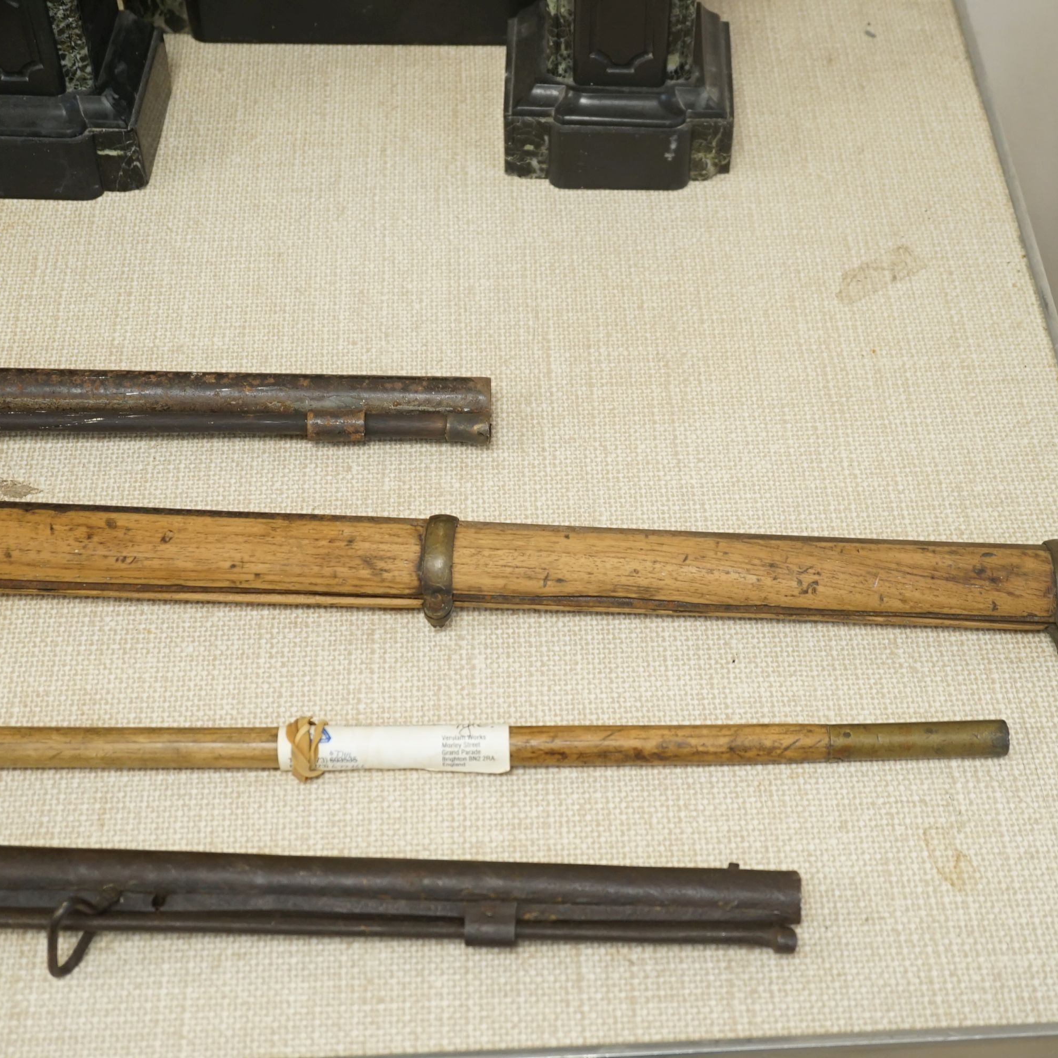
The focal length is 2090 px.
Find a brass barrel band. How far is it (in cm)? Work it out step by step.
Location: (438, 568)
Edge pixels: (436, 627), (439, 514)
Span in the image = √((439 - 436)² + (627 - 514)²) = 113 px
True span ≈ 4.5 cm
Depth = focal length × true span / span in the image = 2090 × 4.5 / 113 = 83.2 cm
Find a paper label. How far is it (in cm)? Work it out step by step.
Location: (411, 747)
Edge pixels: (279, 749), (509, 746)
Span in the image = √((509 - 279)² + (749 - 746)²) = 230 px
True span ≈ 8.9 cm
Depth = focal length × true span / span in the image = 2090 × 8.9 / 230 = 80.9 cm
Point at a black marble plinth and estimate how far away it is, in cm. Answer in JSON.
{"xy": [47, 127], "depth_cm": 96.6}
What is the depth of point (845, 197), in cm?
101.4
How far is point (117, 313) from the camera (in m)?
0.95
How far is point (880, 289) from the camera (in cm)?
97.8
